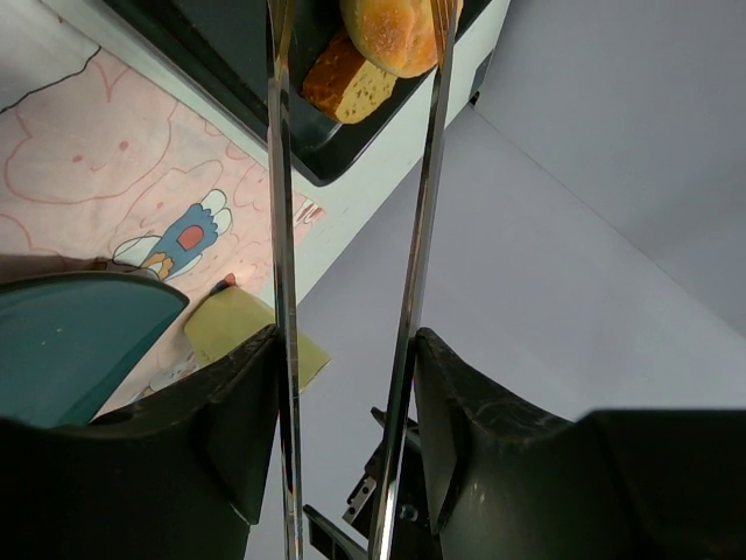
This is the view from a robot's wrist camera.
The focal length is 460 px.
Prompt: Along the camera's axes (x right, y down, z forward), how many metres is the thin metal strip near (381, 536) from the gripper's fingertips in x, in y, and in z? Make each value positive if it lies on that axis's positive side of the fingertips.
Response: (0.011, 0.062, -0.007)

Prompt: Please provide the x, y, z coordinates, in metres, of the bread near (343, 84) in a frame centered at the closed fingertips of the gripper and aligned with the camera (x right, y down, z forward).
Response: (-0.007, -0.130, 0.109)

